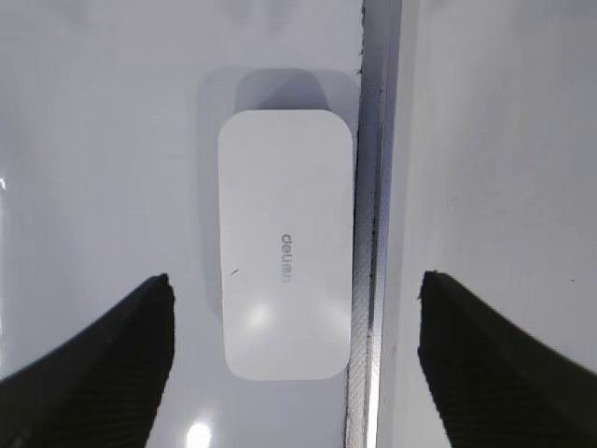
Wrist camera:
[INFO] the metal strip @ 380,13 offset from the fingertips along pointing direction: 14.1 cm
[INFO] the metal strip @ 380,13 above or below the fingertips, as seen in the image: Above
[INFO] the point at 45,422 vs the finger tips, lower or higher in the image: Lower
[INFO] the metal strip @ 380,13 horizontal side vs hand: Right
